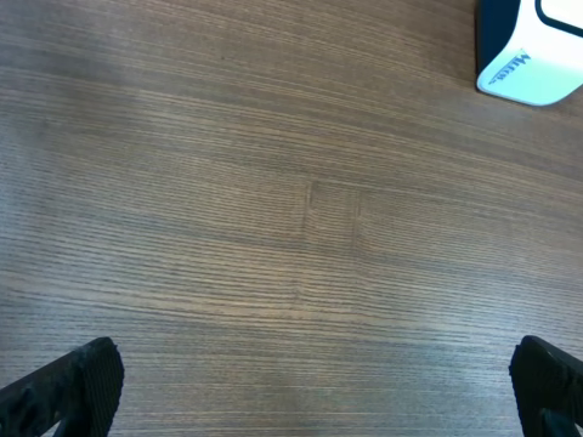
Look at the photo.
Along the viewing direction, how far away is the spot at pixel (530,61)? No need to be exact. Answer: 29 cm.
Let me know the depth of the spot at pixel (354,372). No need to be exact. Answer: 25 cm.
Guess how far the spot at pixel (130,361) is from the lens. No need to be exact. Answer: 22 cm.
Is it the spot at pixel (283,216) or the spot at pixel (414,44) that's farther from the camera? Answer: The spot at pixel (414,44).
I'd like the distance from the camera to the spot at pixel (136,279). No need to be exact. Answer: 23 cm.
